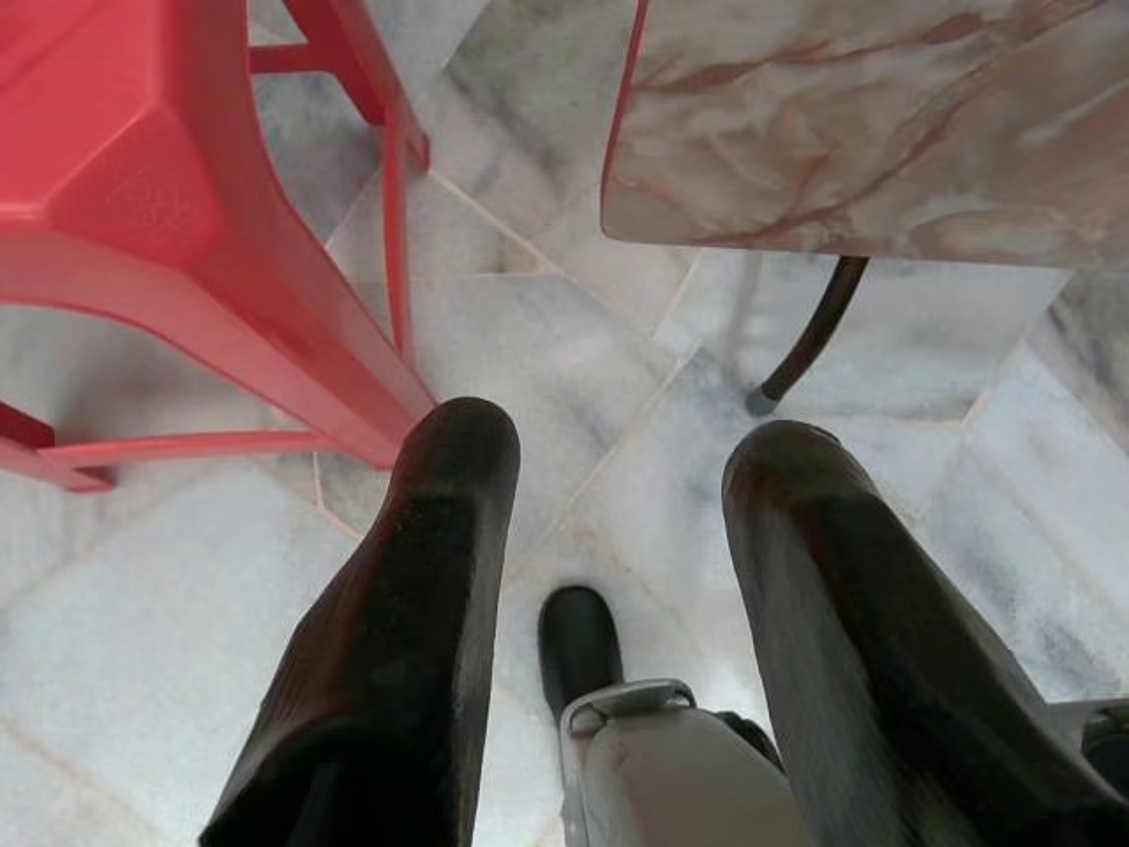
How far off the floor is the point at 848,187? 13 inches
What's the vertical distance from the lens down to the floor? 26 inches
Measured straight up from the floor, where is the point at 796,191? 13 inches
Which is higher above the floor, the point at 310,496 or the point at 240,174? the point at 240,174
